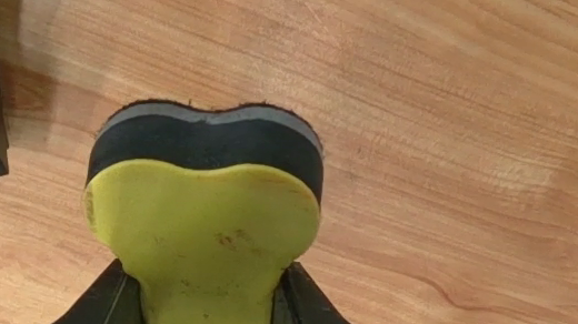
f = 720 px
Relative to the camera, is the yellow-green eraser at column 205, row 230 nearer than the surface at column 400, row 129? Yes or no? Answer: yes
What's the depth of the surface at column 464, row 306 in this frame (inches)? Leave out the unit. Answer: 9.3
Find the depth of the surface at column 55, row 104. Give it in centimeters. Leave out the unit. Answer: 19.4
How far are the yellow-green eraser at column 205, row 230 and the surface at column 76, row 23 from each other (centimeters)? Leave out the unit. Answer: 9.9
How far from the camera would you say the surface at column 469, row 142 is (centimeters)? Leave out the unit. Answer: 21.9
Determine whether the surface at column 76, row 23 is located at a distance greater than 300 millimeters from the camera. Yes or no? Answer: no
